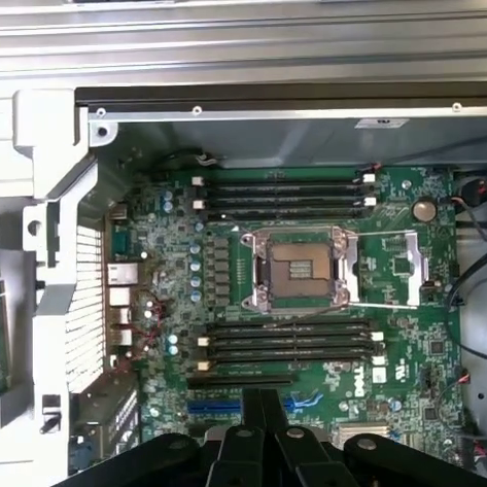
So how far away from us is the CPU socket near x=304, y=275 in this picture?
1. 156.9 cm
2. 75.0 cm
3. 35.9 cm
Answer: 3. 35.9 cm
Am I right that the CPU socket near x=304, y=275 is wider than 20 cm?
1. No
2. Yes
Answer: 1. No
